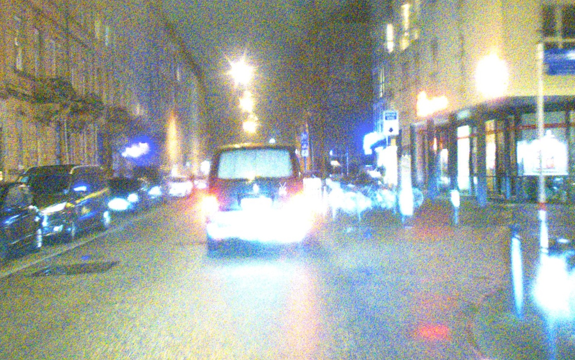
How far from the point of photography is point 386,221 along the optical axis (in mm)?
19744

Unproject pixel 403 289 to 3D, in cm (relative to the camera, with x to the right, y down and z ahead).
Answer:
(144, 130, 837)

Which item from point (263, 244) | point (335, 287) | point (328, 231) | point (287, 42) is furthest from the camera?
point (287, 42)

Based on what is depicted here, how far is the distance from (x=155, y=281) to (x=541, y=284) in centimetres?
582

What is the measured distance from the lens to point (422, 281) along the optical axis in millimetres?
9187

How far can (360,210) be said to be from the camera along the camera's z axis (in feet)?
75.7

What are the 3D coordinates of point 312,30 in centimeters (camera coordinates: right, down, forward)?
(156, -886, 4179)

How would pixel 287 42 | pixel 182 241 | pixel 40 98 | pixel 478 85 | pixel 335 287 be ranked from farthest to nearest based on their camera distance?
pixel 287 42 > pixel 40 98 > pixel 478 85 > pixel 182 241 > pixel 335 287

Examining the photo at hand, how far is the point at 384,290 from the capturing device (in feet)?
27.7

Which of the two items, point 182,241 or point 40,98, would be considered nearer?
point 182,241

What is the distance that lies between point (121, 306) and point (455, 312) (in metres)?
3.82

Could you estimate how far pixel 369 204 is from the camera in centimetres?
2288

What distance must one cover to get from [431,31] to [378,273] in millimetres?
19623

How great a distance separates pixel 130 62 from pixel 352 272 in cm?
4299

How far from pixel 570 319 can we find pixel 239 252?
270 inches

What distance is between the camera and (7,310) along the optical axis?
26.1ft

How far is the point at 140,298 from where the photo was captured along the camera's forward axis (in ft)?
26.4

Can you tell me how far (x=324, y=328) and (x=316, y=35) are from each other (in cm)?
3639

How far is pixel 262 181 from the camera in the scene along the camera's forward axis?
11618 mm

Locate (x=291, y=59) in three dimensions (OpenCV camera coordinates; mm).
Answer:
(261, -6936, 40413)

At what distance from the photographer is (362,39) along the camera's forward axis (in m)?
68.2

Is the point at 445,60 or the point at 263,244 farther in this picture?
the point at 445,60

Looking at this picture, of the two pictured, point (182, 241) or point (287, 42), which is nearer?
point (182, 241)
